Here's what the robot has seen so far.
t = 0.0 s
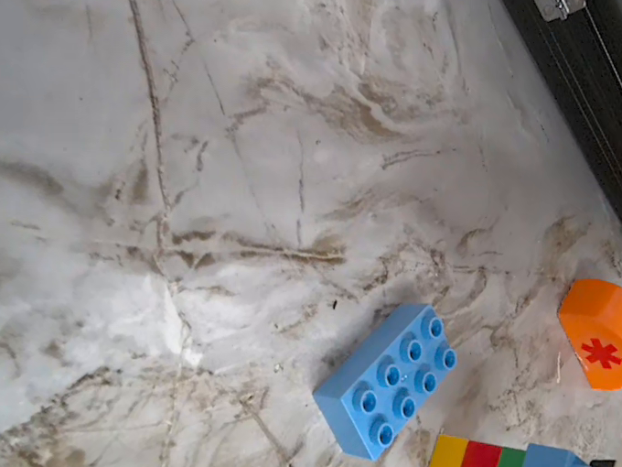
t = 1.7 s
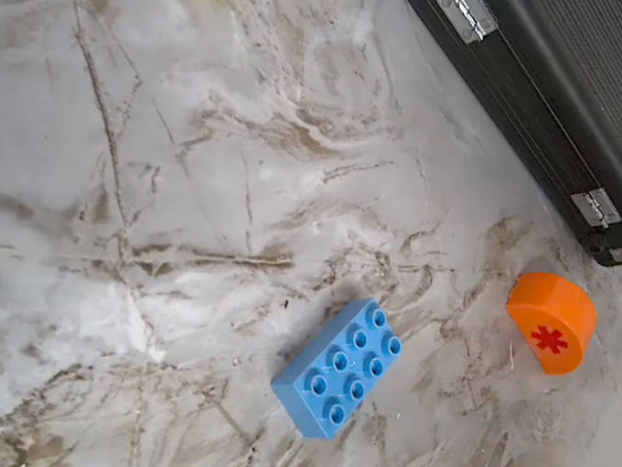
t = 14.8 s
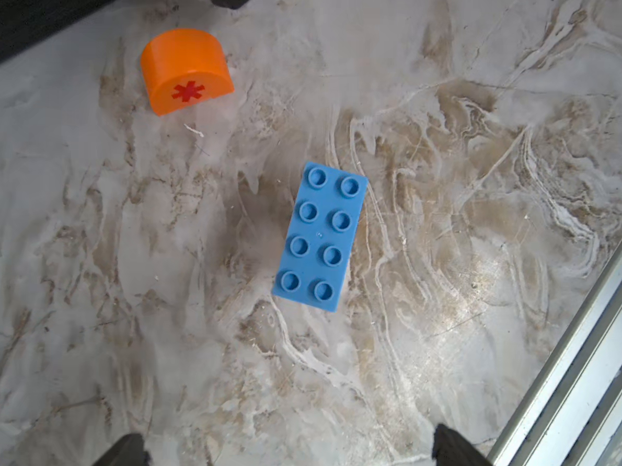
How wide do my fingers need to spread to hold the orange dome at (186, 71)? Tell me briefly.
It measures about 0.059 m.
